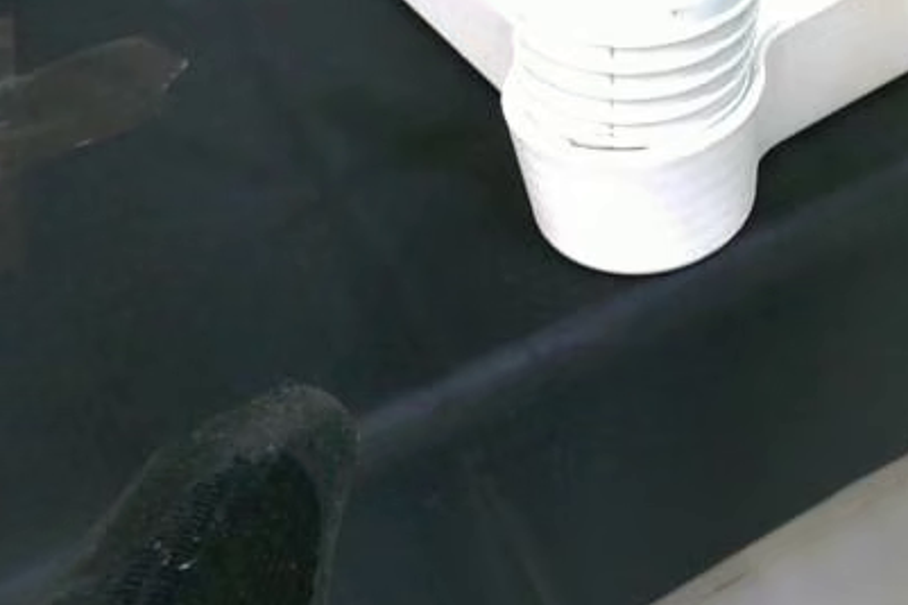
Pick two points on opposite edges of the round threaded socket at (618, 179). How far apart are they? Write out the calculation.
Physical span ≈ 5.7 cm
Endpoints: (527, 186), (755, 170)
Span in pixels = √((755 − 527)² + (186 − 170)²) = 229 px
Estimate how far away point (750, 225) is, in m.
0.24
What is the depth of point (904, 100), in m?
0.26
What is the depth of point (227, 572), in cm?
7.0
